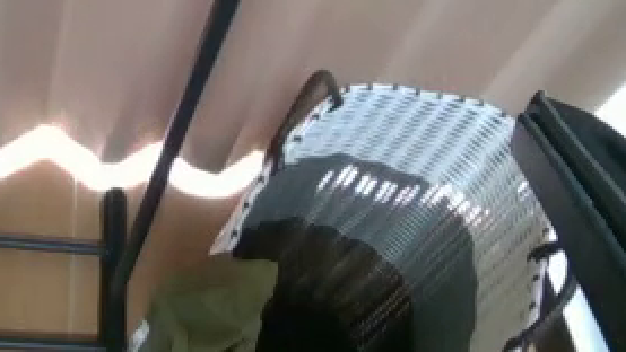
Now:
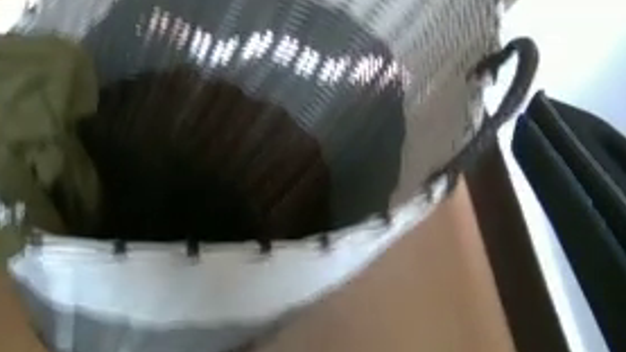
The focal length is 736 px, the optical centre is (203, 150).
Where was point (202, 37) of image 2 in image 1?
[309, 194]
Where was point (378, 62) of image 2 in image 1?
[449, 216]
